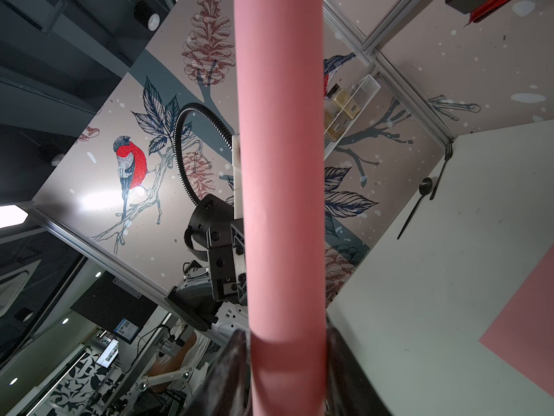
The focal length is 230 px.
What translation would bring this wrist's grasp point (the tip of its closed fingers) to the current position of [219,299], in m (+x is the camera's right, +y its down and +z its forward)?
(-0.056, 0.029, 0.122)

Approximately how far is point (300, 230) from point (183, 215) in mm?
790

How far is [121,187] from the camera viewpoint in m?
0.764

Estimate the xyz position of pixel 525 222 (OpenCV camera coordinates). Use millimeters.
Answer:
(479, 25, 436)

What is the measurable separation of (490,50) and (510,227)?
0.392 metres

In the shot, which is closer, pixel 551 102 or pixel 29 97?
pixel 551 102

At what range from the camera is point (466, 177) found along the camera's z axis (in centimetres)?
62.8

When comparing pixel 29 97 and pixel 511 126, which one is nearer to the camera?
pixel 511 126

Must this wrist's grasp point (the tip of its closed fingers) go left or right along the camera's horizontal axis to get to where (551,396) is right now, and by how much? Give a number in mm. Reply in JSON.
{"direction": "right", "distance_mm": 348}

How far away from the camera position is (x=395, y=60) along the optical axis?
742 millimetres

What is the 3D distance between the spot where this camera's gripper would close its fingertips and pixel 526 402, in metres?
0.438

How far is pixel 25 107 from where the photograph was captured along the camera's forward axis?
2110mm

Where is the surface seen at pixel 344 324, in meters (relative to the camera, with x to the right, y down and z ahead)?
(0.198, 0.316, 0.680)

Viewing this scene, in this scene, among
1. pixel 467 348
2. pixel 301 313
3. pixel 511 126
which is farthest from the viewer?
pixel 511 126

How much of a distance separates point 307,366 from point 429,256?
620mm

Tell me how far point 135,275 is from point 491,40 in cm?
114.8

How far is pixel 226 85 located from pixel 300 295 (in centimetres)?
80.3

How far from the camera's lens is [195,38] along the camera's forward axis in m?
0.725

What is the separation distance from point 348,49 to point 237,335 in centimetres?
89.9

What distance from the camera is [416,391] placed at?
0.422 m

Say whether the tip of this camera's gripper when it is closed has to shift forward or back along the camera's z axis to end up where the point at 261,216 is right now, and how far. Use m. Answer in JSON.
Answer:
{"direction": "back", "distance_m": 0.018}

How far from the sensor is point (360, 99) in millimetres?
694

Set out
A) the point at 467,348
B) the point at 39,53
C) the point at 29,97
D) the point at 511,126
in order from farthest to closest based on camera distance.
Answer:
the point at 39,53, the point at 29,97, the point at 511,126, the point at 467,348

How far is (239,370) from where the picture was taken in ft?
0.264

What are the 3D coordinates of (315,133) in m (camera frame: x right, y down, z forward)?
(0.013, -0.023, 0.077)

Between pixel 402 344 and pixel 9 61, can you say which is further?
pixel 9 61

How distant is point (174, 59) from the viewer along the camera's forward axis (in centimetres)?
72.9
